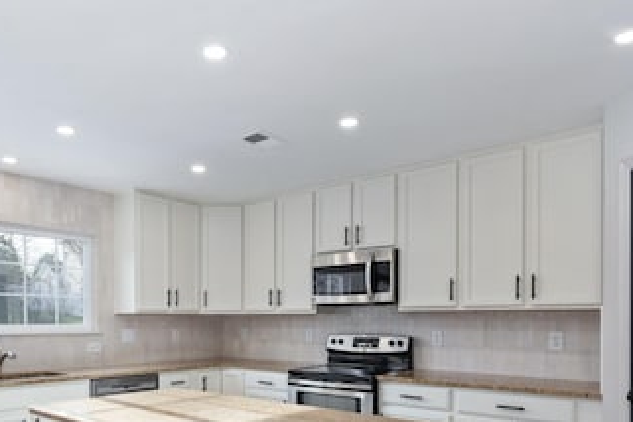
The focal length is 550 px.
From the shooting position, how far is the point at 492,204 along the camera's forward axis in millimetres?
3903

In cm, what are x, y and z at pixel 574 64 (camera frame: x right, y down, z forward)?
(111, -62, 277)

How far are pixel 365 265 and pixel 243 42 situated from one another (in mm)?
2349

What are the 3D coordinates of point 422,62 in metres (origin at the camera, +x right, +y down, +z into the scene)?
(0.44, -0.63, 2.65)

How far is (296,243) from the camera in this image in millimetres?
4876

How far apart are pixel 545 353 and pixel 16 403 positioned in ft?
11.8

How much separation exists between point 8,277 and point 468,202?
3.46 m

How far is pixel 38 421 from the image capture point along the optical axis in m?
3.48

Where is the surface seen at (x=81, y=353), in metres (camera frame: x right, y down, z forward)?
(-2.00, 1.21, 4.34)

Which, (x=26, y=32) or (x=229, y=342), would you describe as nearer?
(x=26, y=32)

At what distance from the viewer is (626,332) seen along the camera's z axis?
9.66 ft

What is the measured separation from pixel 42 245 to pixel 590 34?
3898 mm

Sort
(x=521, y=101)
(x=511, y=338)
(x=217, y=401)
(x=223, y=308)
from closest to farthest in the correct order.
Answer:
(x=217, y=401) < (x=521, y=101) < (x=511, y=338) < (x=223, y=308)

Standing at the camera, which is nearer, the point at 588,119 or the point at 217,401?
the point at 217,401

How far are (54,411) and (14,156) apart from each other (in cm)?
214

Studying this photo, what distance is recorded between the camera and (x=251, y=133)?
346cm

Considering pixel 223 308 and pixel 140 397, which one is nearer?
pixel 140 397

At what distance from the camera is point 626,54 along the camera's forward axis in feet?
8.88

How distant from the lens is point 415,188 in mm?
4258

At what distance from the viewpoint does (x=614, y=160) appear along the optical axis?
3165mm

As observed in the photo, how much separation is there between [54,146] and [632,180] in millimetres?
3318

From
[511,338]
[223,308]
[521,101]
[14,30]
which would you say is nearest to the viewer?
[14,30]

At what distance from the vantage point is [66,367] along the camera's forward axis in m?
4.17
